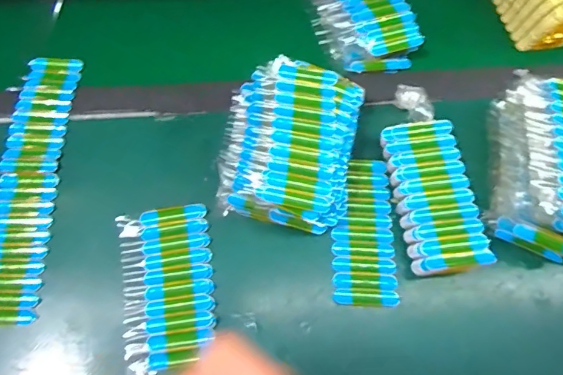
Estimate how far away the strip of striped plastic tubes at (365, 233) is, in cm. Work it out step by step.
Edges: (362, 159), (365, 305)
Physical size ≈ 15.2 cm
Apparent size = √((365 - 362)² + (305 - 159)²) = 146 px
Focal length ≈ 450 px
Depth = focal length × physical size / apparent size = 450 × 15.2 / 146 = 46.8 cm
